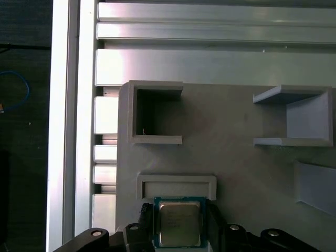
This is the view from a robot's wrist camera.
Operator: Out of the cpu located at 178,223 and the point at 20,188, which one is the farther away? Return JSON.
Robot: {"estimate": "point at 20,188"}
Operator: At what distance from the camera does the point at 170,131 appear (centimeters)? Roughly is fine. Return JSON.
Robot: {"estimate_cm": 16}
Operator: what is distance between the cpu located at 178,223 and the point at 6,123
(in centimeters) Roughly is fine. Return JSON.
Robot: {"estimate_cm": 119}
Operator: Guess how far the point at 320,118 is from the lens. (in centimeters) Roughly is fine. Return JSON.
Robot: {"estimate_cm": 13}
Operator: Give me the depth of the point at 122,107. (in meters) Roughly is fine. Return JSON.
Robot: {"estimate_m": 0.16}
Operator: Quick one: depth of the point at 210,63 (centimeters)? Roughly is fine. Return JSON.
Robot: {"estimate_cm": 17}
